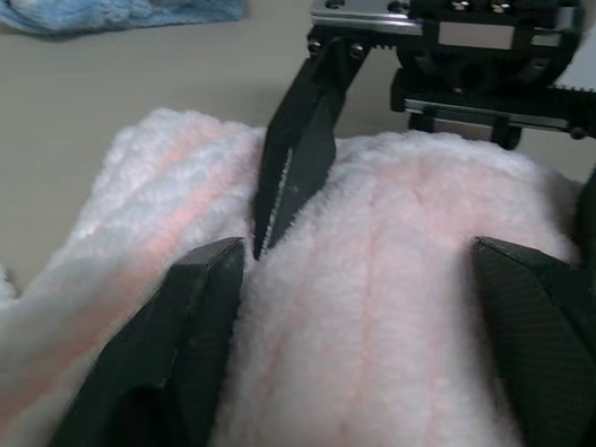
How far is the surface at column 589, row 200 from me, looking through this camera? I need it in centimeters.
11 centimeters
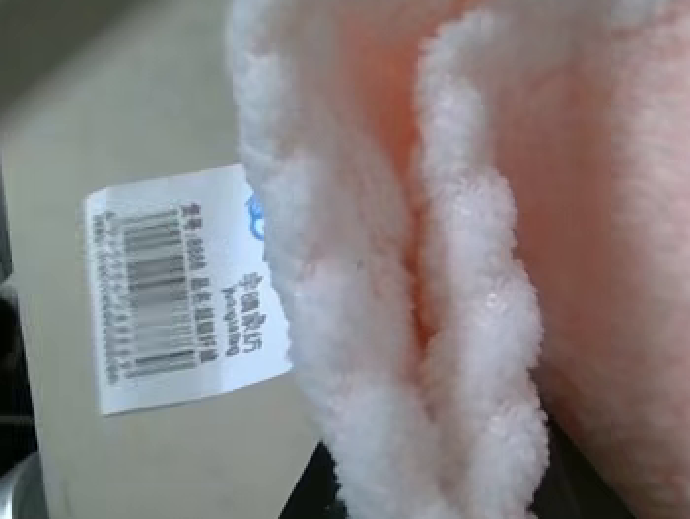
How far is the surface at column 627, row 229 from me, looking through this camera? I need it in centimeters.
8 centimeters
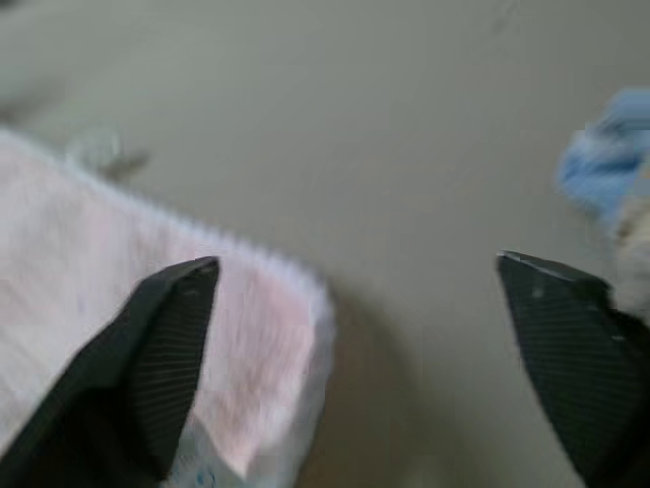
How far is the surface at column 569, row 157 from me, looking through this camera? I need it in centimeters.
18 centimeters
